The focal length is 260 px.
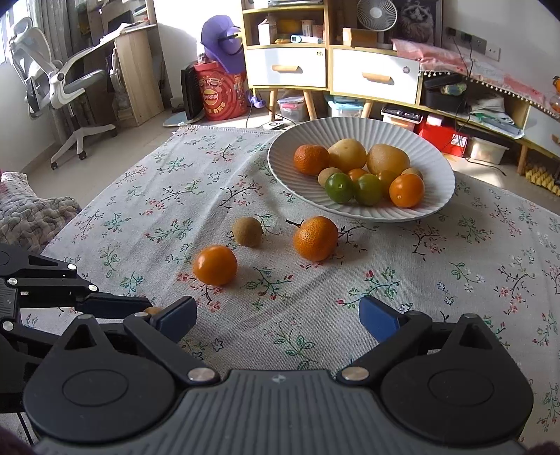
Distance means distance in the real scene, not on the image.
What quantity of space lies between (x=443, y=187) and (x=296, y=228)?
16.0cm

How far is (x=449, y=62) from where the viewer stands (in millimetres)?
676

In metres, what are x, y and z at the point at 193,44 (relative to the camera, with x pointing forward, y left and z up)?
(1.252, 0.538, 1.224)

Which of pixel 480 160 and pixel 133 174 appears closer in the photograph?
pixel 133 174

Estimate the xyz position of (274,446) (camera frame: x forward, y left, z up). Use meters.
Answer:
(0.033, 0.000, -0.035)

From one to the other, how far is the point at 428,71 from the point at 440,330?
1.089 m

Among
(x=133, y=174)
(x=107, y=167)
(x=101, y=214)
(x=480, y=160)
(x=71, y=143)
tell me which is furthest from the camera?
(x=71, y=143)

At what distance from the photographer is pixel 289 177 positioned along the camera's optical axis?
0.820 ft

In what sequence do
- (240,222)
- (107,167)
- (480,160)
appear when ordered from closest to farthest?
(240,222) < (480,160) < (107,167)

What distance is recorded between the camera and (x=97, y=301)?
0.456 feet

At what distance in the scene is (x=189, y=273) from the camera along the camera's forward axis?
21.8 centimetres

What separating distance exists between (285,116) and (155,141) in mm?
703

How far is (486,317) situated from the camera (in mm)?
157

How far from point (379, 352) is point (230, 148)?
350mm

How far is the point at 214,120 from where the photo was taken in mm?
1303

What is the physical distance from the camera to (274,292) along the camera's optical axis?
0.201 meters

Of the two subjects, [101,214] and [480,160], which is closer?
[101,214]

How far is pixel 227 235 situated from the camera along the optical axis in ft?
0.804

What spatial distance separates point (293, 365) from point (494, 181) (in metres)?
1.172

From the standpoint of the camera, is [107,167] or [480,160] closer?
[480,160]

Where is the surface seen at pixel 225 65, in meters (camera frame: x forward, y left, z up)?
(1.057, 0.254, 0.845)

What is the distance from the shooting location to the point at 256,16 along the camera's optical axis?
859mm

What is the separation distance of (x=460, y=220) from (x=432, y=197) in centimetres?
5.8
